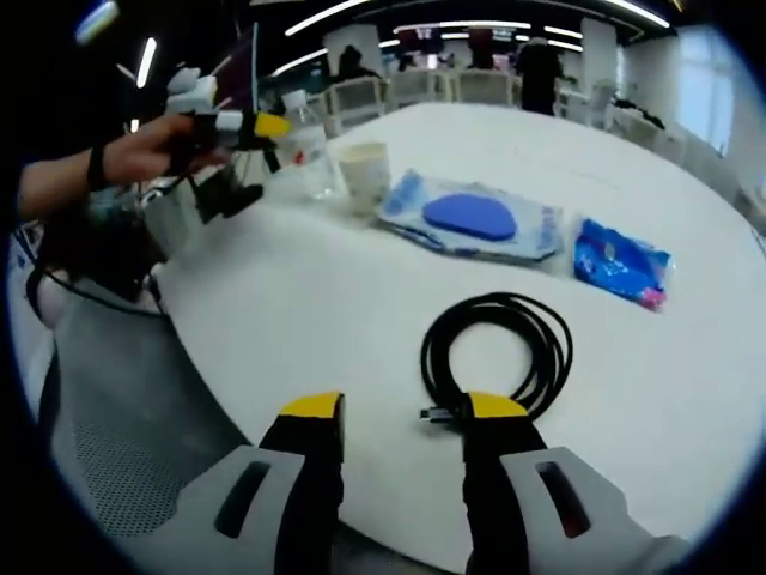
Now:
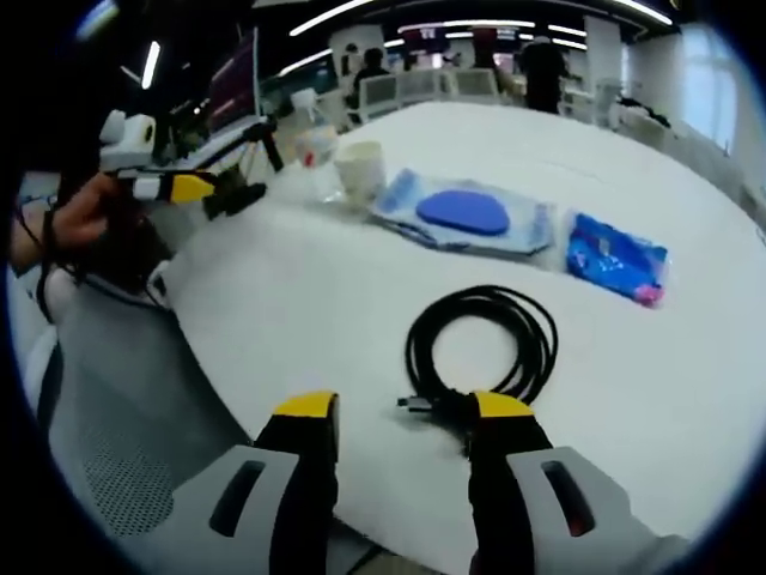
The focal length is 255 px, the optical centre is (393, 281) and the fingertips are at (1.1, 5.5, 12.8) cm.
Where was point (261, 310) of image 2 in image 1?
[264, 316]
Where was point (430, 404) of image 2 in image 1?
[451, 414]
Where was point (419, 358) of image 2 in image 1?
[435, 366]
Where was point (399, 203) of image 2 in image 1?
[404, 206]
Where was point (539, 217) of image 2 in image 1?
[546, 222]
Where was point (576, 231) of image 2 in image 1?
[582, 236]
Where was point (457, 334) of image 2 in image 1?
[473, 342]
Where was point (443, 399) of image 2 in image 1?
[461, 408]
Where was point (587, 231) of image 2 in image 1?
[593, 237]
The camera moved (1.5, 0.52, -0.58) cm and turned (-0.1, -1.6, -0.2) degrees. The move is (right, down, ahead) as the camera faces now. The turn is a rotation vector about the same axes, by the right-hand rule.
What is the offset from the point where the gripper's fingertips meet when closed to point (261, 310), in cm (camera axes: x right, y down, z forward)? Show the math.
Same point in image 1: (264, 316)
Lens distortion: too large to triangulate
Depth ≈ 23.3 cm
Right of the camera ≈ -13.4 cm
Down from the camera ≈ 3.0 cm
From the fingertips = (right, down, depth) − fingertips = (-13.4, 3.0, 23.3) − (1.1, 5.5, 12.8) = (-14.5, -2.5, 10.5) cm
Between the fingers? no
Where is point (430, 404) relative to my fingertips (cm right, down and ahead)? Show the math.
Same point in image 1: (451, 414)
Lens distortion: too large to triangulate
Depth ≈ 13.7 cm
Right of the camera ≈ 2.2 cm
Down from the camera ≈ 7.3 cm
From the fingertips = (right, down, depth) − fingertips = (2.2, 7.3, 13.7) − (1.1, 5.5, 12.8) = (1.1, 1.8, 0.9) cm
Between the fingers? maybe
